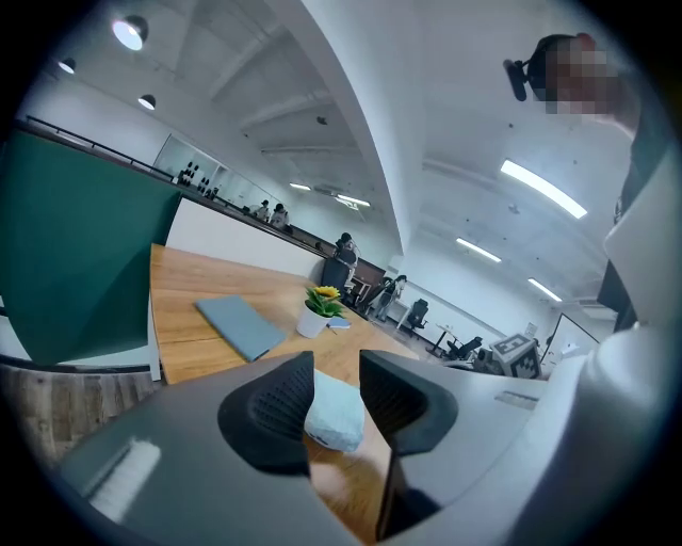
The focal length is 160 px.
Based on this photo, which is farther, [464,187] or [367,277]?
[367,277]

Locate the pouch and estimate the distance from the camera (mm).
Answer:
(333, 419), 209 mm

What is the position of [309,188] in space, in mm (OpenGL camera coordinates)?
(-1110, 2946, -5289)

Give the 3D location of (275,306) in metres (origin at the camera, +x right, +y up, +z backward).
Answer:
(-0.247, -0.135, -0.577)

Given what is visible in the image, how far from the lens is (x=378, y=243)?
198.33 inches

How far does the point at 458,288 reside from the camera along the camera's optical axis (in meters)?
4.006

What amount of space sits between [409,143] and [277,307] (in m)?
2.561

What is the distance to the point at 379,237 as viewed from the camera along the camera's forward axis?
5047mm

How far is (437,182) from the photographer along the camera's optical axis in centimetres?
268.8

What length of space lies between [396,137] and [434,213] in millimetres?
2841

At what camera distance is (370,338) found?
0.762 m

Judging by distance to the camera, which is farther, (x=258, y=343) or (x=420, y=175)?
(x=420, y=175)

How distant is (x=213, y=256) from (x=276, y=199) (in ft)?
19.131

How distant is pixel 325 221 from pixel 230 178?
346.6 centimetres

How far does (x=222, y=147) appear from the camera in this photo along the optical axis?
10.801 ft

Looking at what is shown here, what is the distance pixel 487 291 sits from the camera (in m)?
3.632

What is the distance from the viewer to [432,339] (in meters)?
4.089

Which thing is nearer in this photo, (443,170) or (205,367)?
(205,367)
